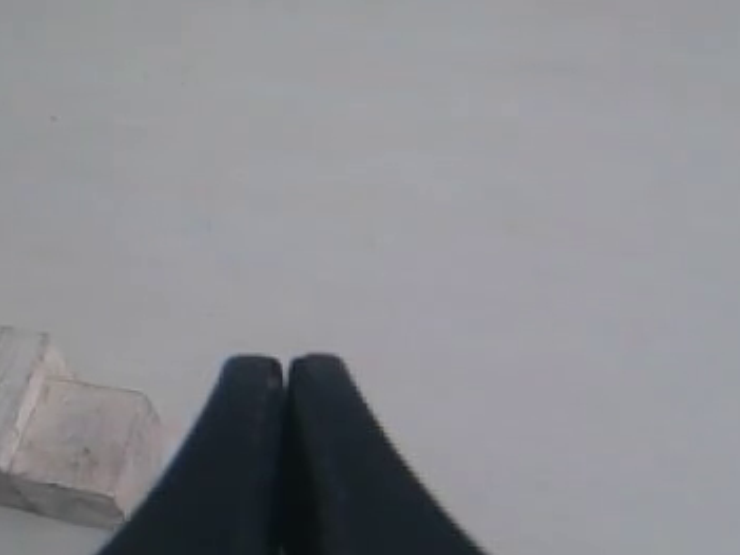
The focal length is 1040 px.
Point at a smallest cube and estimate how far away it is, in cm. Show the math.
Position in the image: (87, 458)
Opposite edges: (67, 520), (110, 390)
Size in pixels = √((110 - 67)² + (520 - 390)²) = 137 px
Physical size ≈ 5.1 cm
Depth = focal length · physical size / size in pixels = 1040 · 5.1 / 137 = 38.7 cm
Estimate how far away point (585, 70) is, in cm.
49.7
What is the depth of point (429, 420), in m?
0.40
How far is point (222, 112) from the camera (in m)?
0.51
